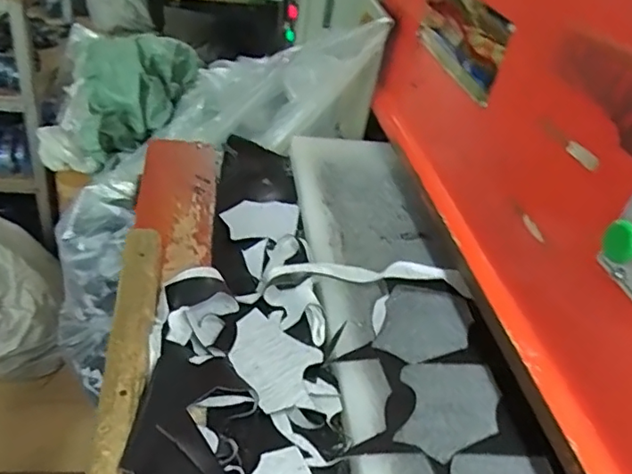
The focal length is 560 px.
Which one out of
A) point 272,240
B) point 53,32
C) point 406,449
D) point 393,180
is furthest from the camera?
point 53,32

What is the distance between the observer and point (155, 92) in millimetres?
1576

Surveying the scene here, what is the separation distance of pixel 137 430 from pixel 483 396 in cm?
34.9

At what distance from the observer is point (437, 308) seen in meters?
0.68

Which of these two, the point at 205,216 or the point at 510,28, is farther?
the point at 205,216

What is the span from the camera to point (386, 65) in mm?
987

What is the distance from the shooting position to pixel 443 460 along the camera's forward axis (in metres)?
0.53

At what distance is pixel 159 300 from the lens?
0.62 metres

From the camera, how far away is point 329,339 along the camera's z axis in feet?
2.12

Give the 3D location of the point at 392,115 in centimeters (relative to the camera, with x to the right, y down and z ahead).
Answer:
(13.3, -21.1, 96.4)

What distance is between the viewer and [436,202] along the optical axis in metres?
0.76

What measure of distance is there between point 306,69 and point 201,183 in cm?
28.2

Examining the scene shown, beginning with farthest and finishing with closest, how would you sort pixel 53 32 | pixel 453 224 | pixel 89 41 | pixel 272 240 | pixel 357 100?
pixel 53 32
pixel 89 41
pixel 357 100
pixel 272 240
pixel 453 224

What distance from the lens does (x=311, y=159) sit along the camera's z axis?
95.9 cm

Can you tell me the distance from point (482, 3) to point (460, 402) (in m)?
0.49

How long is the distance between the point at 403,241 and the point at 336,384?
0.26 meters

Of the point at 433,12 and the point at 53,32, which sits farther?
the point at 53,32

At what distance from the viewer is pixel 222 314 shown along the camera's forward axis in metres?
0.64

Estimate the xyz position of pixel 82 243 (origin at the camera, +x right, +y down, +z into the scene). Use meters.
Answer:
(-0.449, 0.013, 1.068)

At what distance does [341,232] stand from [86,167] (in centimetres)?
99.4

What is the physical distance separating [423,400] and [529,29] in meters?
0.41

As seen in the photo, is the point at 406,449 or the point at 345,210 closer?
the point at 406,449

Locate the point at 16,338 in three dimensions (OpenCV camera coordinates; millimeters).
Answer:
(-849, 287, 1576)
